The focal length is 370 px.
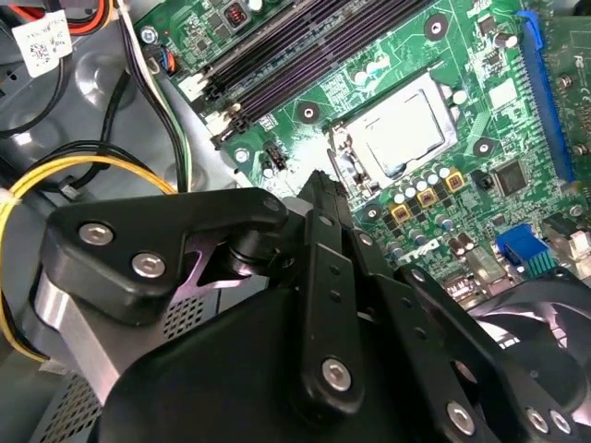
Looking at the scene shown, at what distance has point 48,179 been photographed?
21.2cm

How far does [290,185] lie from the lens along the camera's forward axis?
21.7 centimetres

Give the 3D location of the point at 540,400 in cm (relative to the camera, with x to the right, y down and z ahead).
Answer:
(5.9, 4.3, 8.6)

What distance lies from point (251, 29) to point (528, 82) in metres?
0.151

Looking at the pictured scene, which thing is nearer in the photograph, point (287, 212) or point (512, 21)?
point (287, 212)

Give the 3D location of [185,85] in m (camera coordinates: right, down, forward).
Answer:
(-0.056, -0.068, 0.184)

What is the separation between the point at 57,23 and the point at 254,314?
0.108 metres

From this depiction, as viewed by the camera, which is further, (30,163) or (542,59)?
(30,163)

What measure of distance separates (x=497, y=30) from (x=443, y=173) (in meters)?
0.076

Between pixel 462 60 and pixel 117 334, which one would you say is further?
pixel 462 60

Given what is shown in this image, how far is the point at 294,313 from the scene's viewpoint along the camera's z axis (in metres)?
0.081

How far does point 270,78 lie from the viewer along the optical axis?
0.184 metres

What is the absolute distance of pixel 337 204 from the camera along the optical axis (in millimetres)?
141

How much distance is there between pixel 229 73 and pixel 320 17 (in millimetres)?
50

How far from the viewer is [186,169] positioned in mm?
197

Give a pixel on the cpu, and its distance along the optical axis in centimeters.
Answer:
[403, 122], 19.9 centimeters

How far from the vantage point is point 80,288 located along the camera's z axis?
69mm

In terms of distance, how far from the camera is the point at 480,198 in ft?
0.761
